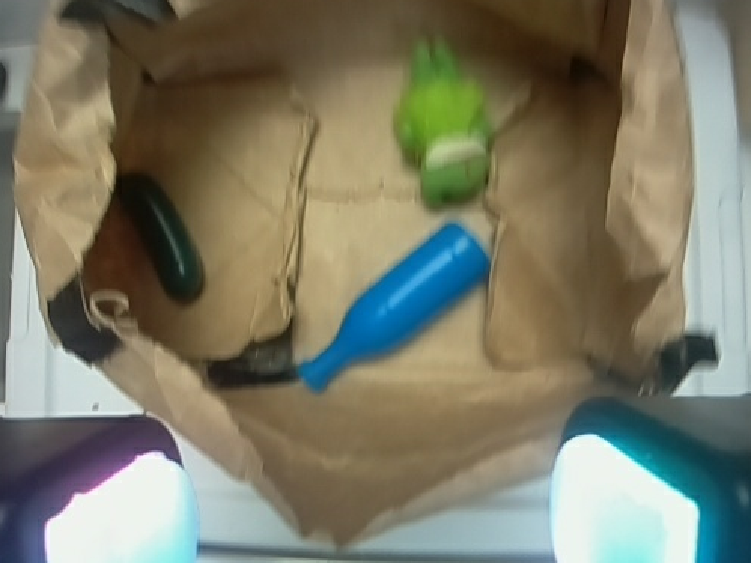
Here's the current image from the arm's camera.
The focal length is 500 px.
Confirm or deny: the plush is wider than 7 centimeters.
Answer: No.
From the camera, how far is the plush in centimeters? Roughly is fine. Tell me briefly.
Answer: About 25 centimeters.
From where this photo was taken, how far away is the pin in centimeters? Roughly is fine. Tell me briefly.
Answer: Roughly 25 centimeters.
